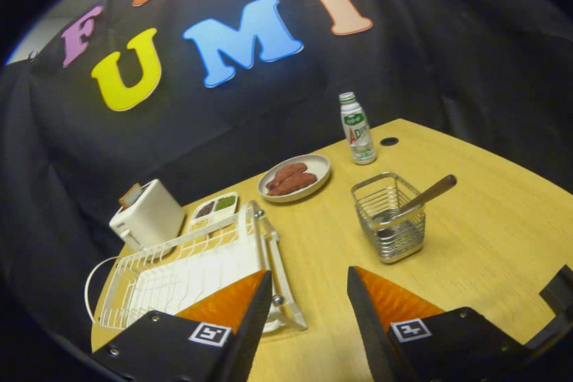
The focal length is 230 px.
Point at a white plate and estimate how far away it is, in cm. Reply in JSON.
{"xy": [316, 162], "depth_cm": 61.0}
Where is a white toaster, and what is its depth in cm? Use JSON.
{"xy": [147, 223], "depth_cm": 42.9}
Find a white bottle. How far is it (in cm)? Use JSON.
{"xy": [355, 126], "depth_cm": 47.6}
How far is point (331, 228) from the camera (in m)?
0.371
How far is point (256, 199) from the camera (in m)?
0.579
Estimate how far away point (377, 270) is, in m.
0.256
